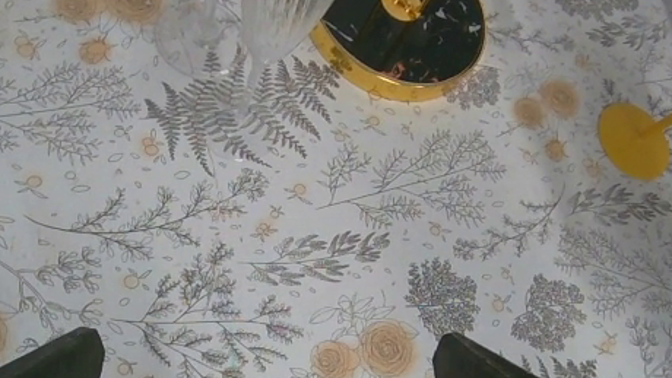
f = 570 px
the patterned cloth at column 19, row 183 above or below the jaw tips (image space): above
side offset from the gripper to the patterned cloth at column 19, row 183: left 15.7cm
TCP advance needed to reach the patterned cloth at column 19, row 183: 19.1cm
